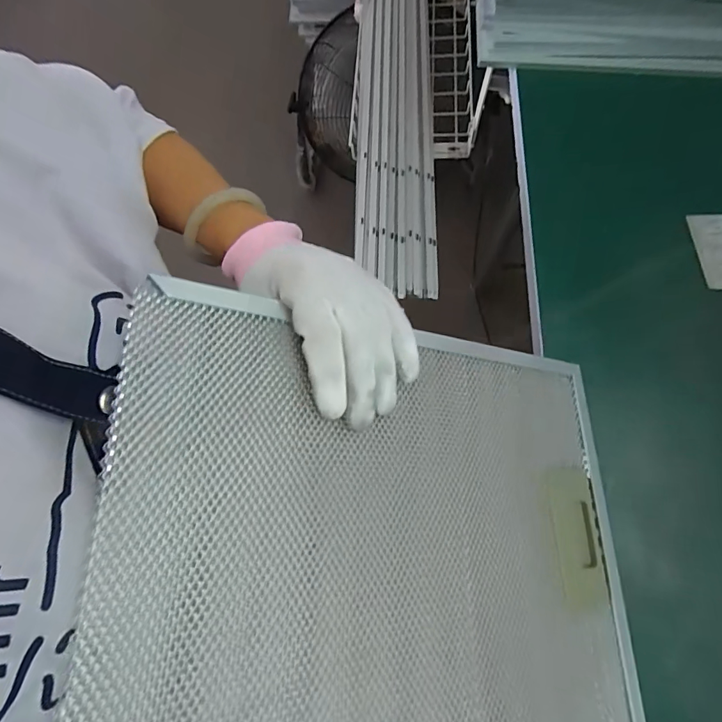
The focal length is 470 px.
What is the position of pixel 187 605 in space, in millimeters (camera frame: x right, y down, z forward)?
(-87, 120, 249)

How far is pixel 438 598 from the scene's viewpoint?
0.308 metres

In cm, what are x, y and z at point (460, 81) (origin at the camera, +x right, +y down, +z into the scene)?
(16.6, -46.7, 73.0)

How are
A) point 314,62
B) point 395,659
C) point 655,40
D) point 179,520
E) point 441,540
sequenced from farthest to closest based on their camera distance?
point 314,62, point 655,40, point 441,540, point 395,659, point 179,520

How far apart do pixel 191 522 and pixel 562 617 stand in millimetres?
247

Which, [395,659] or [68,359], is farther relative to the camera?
[395,659]

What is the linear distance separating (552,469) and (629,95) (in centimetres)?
40.1

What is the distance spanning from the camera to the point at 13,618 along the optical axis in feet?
0.675

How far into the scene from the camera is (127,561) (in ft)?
0.781

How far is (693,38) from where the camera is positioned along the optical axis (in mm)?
459

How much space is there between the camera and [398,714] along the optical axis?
27.3cm

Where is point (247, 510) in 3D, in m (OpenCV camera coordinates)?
(-0.064, 0.081, 0.274)

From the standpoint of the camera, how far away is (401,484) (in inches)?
12.18

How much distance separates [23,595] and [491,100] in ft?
3.947

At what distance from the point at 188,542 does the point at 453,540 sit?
0.165 meters

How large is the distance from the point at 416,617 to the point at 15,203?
307mm

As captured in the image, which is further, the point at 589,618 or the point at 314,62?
the point at 314,62

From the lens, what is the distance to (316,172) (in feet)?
4.024

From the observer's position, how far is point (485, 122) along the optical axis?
1.113 meters

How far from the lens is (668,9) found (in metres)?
0.435

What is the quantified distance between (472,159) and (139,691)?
1.269 metres

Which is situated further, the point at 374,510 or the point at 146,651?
the point at 374,510

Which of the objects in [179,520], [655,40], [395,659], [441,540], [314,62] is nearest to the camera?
[179,520]
